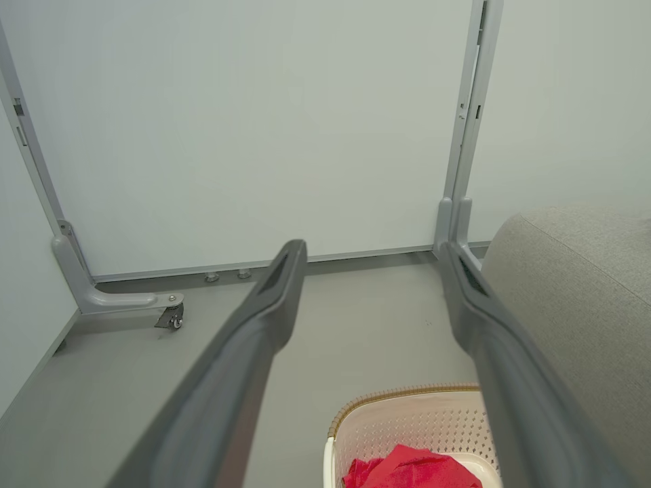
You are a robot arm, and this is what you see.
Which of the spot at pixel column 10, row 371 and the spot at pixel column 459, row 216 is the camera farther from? the spot at pixel column 459, row 216
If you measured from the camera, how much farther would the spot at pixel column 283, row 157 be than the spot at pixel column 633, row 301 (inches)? 16.9 inches
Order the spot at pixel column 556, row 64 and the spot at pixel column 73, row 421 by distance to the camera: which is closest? the spot at pixel column 73, row 421
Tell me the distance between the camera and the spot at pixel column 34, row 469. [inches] 22.5 inches
